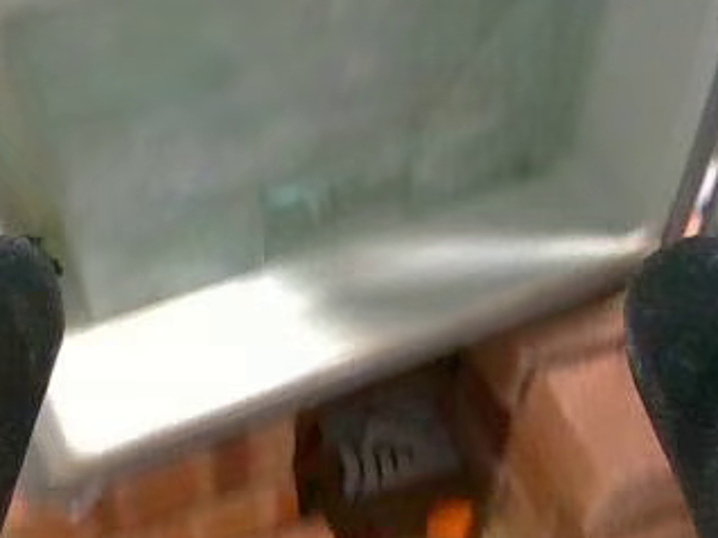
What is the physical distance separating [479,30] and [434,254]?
5.77 inches

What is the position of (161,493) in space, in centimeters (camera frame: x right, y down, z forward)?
(-12.9, 14.7, 59.5)

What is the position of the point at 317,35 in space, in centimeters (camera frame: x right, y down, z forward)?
(-2.3, -13.0, 50.4)

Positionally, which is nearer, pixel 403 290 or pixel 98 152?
pixel 98 152

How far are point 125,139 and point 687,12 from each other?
330mm

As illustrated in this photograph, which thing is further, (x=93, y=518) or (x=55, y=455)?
(x=93, y=518)

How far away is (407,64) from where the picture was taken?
21.67 inches

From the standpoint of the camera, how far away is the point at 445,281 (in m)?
0.594

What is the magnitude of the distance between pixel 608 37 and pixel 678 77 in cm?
5.9

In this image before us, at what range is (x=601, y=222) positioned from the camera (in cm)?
63.6

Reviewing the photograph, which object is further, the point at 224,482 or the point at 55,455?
the point at 224,482

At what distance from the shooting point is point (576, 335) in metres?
0.637

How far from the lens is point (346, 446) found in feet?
2.594

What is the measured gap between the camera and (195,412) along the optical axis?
0.530 meters

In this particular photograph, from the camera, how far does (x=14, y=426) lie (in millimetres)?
90

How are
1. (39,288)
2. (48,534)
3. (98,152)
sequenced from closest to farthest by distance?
(39,288) → (98,152) → (48,534)

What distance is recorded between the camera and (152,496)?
0.593 metres

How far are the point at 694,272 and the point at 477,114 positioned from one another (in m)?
0.527

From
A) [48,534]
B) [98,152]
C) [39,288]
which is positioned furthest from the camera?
[48,534]

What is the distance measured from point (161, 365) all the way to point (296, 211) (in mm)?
130

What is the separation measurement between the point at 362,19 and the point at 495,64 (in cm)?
11.3

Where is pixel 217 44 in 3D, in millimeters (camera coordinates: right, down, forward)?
(-75, -119, 477)

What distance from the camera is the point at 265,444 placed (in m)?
0.610
